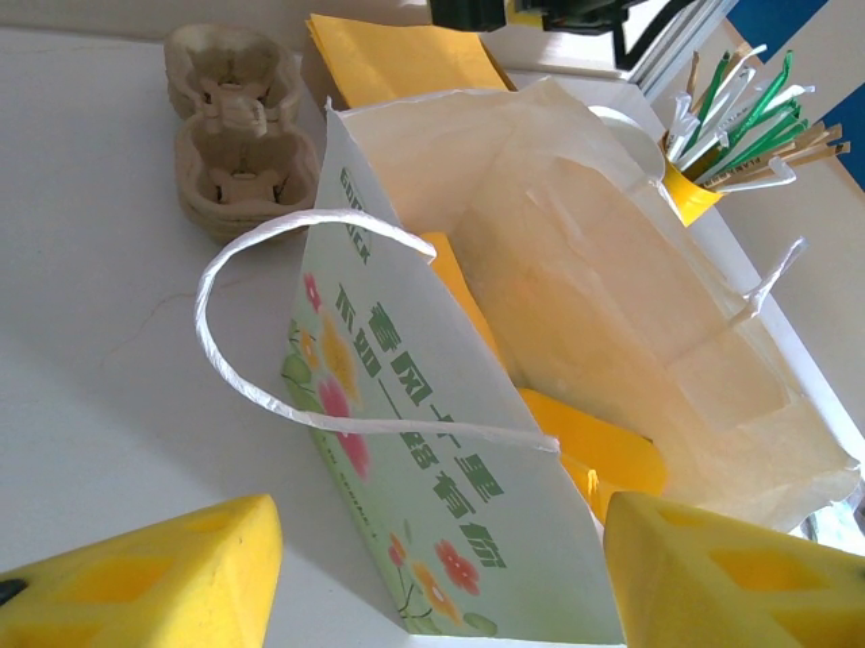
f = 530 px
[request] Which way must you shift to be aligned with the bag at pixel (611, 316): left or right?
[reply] right
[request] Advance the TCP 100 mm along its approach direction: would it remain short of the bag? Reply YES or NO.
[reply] YES
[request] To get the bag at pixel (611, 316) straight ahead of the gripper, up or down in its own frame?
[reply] down
